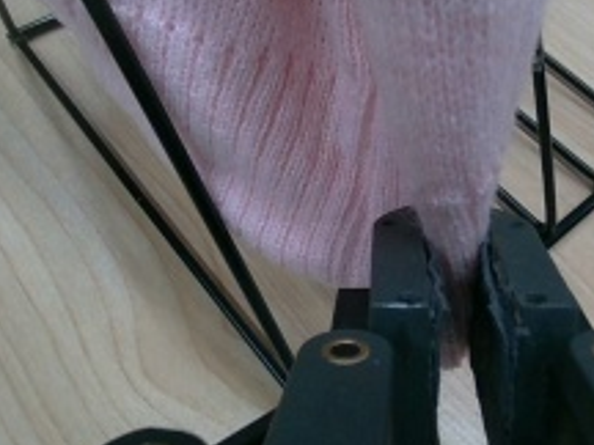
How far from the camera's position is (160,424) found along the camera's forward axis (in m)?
0.168

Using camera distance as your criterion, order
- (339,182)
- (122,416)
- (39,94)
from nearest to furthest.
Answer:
(339,182)
(122,416)
(39,94)

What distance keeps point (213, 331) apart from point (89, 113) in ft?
0.316

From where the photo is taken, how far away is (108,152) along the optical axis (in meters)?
0.215

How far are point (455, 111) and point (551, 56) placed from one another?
184mm

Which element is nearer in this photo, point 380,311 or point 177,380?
point 380,311

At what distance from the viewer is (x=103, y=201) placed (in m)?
0.207

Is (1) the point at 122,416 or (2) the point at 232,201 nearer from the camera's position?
(2) the point at 232,201

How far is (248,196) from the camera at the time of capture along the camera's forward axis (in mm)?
142

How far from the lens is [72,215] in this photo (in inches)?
8.05

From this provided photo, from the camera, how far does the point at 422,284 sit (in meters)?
0.081

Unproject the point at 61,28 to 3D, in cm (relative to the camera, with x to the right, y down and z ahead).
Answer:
(-8.9, -7.5, 24.9)

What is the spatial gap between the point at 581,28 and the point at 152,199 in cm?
18.6

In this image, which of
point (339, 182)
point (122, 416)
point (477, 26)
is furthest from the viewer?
point (122, 416)

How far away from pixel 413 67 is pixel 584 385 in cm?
4.3

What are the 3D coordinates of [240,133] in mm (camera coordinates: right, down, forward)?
(-12, -20, 137)

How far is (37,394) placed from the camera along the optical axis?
0.176 m

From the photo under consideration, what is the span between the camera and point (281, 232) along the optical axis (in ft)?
0.472

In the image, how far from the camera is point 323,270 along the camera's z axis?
14.3 centimetres

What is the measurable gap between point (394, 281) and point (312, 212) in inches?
2.17

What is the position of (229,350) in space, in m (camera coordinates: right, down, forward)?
(-0.018, 0.037, 0.178)

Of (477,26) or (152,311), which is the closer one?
(477,26)
